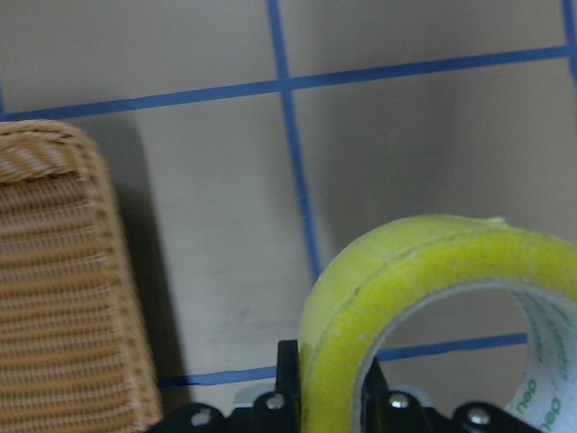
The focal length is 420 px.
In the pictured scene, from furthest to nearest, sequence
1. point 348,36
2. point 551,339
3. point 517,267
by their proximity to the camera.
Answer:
point 348,36 > point 551,339 > point 517,267

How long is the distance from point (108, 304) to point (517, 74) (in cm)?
38.7

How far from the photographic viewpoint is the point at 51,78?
34.5 cm

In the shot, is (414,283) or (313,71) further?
(313,71)

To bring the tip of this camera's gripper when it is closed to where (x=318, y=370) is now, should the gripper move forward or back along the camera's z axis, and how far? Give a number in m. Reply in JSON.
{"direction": "back", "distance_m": 0.032}

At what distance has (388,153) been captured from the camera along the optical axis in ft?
1.140

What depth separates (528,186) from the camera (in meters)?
0.349

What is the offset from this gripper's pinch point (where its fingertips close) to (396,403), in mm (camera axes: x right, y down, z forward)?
(17, -6, -45)

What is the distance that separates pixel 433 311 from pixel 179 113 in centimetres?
27.1

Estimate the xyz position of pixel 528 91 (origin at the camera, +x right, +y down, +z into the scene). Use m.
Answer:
(0.196, -0.104, 0.343)

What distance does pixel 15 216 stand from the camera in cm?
34.6

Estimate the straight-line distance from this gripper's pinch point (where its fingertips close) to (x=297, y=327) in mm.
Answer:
200

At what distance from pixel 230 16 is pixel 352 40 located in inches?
3.98

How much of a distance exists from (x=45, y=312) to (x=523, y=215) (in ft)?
1.338

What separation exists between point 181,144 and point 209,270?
4.24 inches

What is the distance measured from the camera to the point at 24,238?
34.7cm

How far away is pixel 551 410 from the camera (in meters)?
0.168

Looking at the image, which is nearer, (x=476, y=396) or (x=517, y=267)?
(x=517, y=267)

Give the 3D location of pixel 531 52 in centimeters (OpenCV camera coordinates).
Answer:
(19.7, -13.5, 34.1)

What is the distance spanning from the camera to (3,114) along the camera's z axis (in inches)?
13.66

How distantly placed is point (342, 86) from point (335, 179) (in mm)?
77

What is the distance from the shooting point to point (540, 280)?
0.127 metres

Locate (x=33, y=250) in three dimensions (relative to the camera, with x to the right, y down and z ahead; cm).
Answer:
(-21.4, 2.7, 34.8)

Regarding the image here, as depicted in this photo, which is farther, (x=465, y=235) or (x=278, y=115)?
(x=278, y=115)

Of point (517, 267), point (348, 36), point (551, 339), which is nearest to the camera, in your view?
point (517, 267)

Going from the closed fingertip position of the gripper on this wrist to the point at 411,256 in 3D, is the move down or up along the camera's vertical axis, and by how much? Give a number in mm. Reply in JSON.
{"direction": "up", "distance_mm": 46}

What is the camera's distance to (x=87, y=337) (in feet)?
1.143
